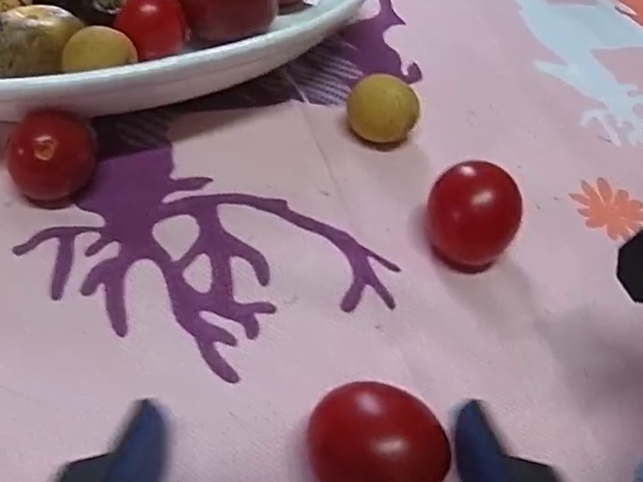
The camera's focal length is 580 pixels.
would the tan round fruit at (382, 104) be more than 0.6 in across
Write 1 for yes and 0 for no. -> 1
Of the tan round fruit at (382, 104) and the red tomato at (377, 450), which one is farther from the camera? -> The tan round fruit, I'd say.
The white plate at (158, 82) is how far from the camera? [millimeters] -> About 169 mm.
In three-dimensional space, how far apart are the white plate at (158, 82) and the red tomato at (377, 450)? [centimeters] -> Close to 13 cm.
